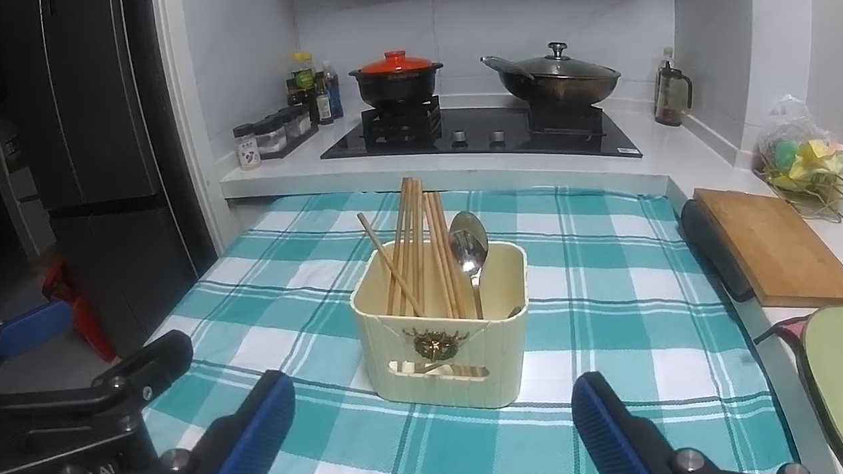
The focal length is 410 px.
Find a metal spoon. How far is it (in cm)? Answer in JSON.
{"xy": [469, 242], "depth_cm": 42.7}
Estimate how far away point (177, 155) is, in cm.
80.7
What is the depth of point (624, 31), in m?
1.039
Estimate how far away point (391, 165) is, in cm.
86.3
